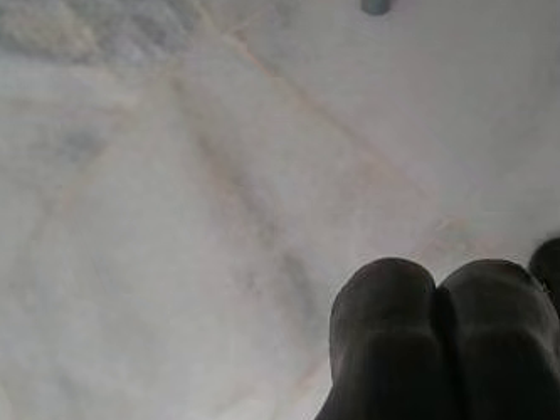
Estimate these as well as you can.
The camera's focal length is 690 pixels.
### Estimate depth: the spot at (303,318). No need to be exact.
Looks like 65 centimeters.

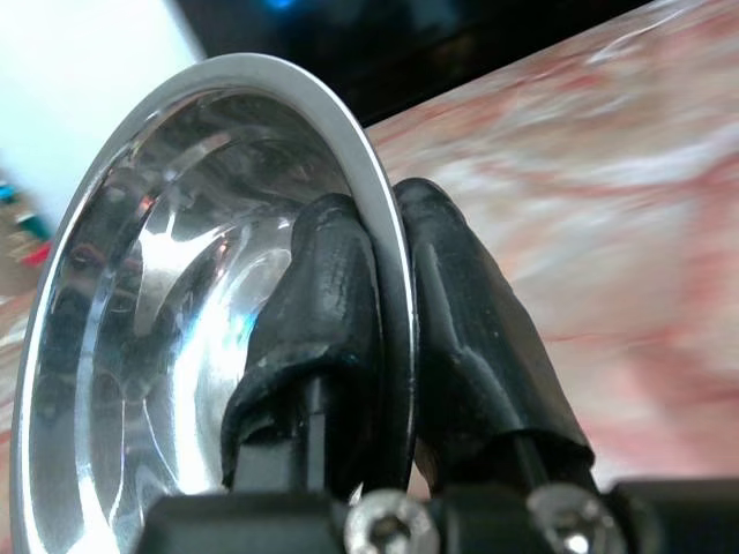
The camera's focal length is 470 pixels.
### Estimate depth: the spot at (349,245). No need to be exact.
Looks like 7 centimeters.

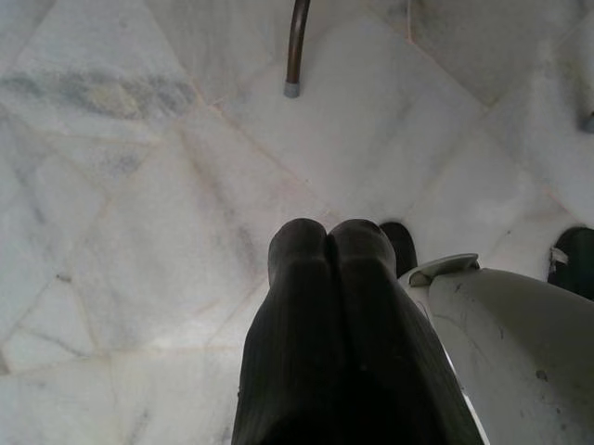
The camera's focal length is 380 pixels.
### Estimate depth: the spot at (324,190). No need to be exact.
Looks like 62 centimeters.

